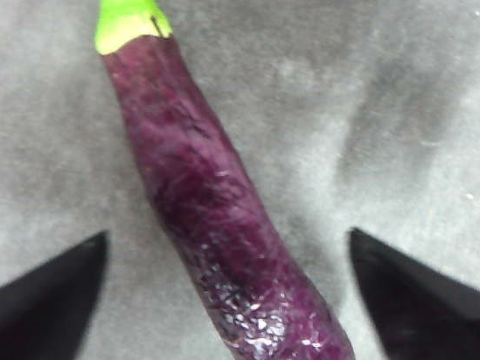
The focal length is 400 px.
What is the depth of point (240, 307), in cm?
12.4
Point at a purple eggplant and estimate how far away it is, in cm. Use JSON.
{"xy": [269, 314], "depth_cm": 12.5}
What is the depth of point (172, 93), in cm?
12.1
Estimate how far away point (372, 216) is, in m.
0.172
